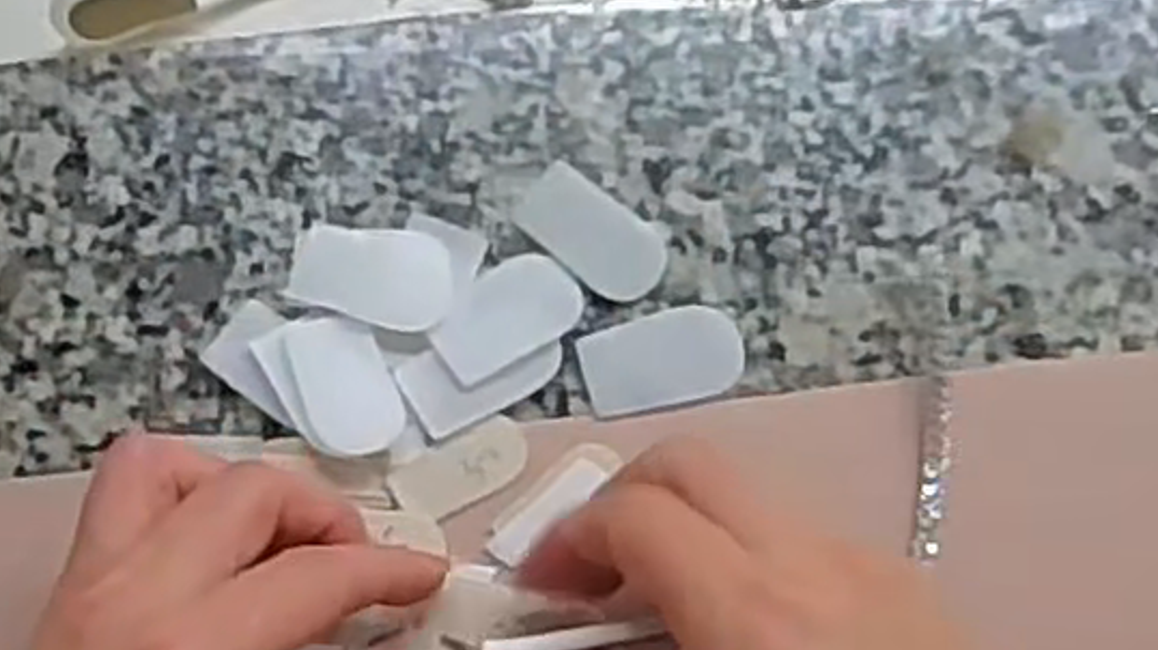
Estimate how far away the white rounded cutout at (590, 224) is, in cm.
40.9
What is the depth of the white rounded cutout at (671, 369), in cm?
39.9
